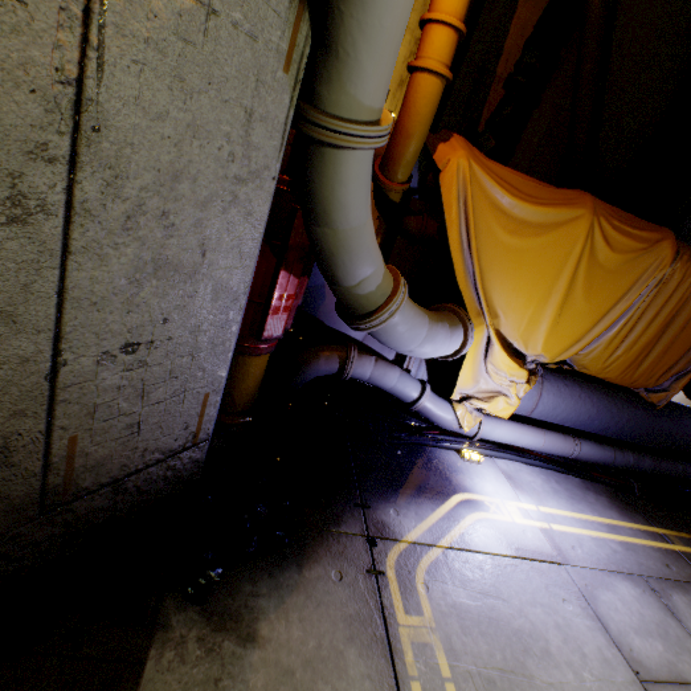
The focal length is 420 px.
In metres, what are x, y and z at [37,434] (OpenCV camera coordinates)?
(-1.05, 0.31, 1.49)

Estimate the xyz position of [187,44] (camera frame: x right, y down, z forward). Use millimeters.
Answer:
(-472, -904, 1313)

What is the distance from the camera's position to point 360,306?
2525 mm

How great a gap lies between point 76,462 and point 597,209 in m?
4.26

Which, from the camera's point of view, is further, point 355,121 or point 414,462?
point 414,462

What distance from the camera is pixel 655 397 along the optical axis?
4712 mm

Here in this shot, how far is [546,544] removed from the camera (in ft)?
10.1

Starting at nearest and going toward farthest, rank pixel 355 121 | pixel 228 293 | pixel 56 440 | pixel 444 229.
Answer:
pixel 56 440
pixel 355 121
pixel 228 293
pixel 444 229

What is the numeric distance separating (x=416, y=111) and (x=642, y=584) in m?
3.77

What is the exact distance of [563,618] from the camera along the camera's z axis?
2480mm

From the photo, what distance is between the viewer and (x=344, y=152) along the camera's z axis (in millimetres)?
1890

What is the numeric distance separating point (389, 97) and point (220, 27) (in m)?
3.39

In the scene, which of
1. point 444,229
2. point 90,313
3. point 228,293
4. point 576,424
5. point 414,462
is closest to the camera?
point 90,313

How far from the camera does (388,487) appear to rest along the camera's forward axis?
3092 mm

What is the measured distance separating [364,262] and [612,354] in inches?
140

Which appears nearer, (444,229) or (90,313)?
(90,313)

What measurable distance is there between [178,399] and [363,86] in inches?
62.0

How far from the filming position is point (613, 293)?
13.2ft

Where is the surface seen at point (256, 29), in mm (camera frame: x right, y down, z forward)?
(-301, -1075, 1481)

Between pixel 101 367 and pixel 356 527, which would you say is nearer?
pixel 101 367

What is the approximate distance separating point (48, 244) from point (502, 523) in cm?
322

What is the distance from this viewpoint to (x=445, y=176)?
3260mm

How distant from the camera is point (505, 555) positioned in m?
2.83
